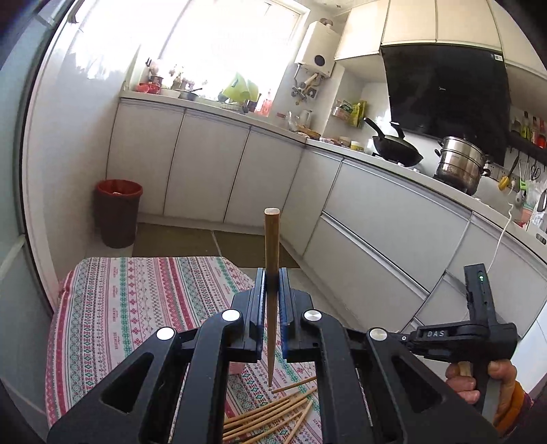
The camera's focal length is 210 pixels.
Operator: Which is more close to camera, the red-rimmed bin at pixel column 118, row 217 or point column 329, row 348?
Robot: Point column 329, row 348 is closer.
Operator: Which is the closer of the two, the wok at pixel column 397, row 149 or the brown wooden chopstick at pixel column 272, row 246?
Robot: The brown wooden chopstick is in front.
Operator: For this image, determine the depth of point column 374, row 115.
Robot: Close to 144 cm.
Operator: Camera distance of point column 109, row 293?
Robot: It's 37 cm away.
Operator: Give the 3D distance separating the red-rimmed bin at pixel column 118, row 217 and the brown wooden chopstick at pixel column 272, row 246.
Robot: 103 cm or so.
